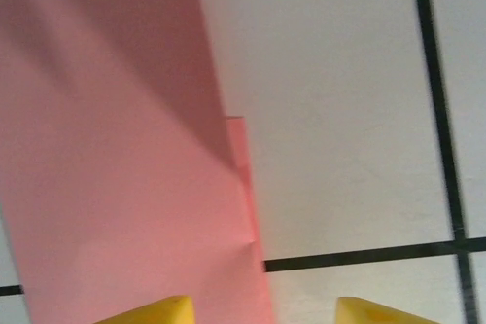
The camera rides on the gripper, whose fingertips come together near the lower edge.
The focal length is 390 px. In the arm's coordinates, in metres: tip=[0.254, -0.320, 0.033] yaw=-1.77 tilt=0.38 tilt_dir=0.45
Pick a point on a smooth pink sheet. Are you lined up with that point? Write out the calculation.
Smooth pink sheet: pixel (82, 40)
Spot straight below the gripper: (282, 271)
Offset right in the image ≈ -0.067 m
Offset up in the image ≈ 0.072 m
Image right, in the arm's axes = (cos(yaw), sin(yaw)) = (cos(-1.77), sin(-1.77)) = (-0.198, -0.980)
Image up, in the arm's axes = (-sin(yaw), cos(yaw)) = (0.980, -0.198)
Move = offset right · image right + offset up · image up = -0.067 · (-0.198, -0.980) + 0.072 · (0.980, -0.198) = (0.084, 0.051) m
Goal = tip + move = (0.254, -0.320) + (0.084, 0.051) = (0.338, -0.269) m
Length of the move = √(0.084² + 0.051²) = 0.098 m
Lined up (within 0.02 m)? 0.098 ≥ 0.02, so no
